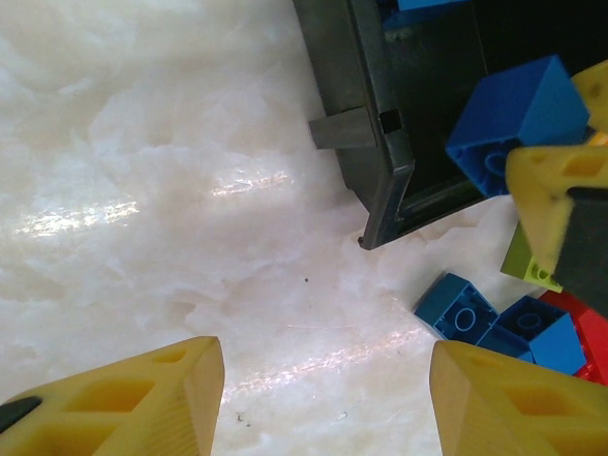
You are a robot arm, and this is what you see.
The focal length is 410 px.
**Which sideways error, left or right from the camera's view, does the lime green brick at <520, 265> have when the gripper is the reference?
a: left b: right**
b

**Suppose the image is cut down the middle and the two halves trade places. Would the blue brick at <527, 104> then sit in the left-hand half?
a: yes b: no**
a

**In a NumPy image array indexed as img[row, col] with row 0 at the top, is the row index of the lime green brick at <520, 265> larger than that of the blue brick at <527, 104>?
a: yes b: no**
a

